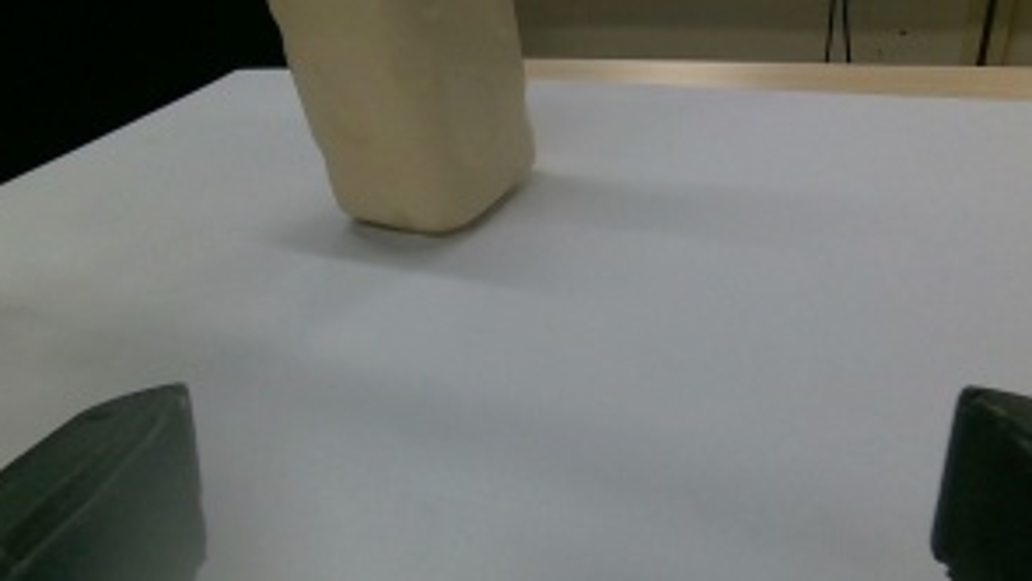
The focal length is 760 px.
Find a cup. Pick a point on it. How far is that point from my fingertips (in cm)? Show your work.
Where the fingertips would meet: at (555, 403), depth ≈ 11.2 cm
Cup: at (414, 92), depth ≈ 29.9 cm
Forward = object depth − fingertip depth = 29.9 − 11.2 = 18.7 cm
Right of the fingertips ≈ -4.1 cm
Down from the fingertips ≈ -11.1 cm
Total distance = √(forward² + right² + down²) = √(18.7² + (-4.1)² + (-11.1)²) = 22.1 cm
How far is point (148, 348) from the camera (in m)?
0.316
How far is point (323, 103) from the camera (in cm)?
32.2
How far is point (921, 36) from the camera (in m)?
1.264
